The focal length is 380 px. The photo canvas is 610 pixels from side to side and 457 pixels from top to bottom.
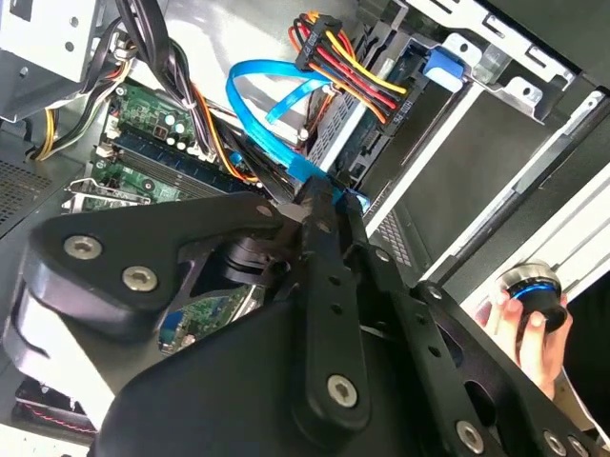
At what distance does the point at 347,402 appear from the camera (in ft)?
0.201

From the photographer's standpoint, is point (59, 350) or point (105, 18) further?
point (105, 18)

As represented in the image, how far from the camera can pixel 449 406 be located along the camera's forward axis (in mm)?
70

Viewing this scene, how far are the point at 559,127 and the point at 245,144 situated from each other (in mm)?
193

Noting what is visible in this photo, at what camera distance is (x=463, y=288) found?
205 millimetres

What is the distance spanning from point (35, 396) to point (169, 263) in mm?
320

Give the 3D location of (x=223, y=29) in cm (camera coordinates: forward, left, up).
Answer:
(29.3, 6.2, 15.4)

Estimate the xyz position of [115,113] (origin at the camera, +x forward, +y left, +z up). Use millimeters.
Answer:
(309, 154, 93)

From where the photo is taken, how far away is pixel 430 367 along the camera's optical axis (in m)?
0.077

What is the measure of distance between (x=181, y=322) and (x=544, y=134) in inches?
15.67

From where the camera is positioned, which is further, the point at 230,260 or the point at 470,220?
the point at 470,220

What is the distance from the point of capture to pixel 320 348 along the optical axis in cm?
6.9

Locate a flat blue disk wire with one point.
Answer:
(236, 101)

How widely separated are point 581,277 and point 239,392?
0.499m

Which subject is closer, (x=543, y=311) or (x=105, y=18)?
(x=105, y=18)

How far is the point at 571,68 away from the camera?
5.83 inches

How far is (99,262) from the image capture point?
0.067m

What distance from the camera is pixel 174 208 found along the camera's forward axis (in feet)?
0.301
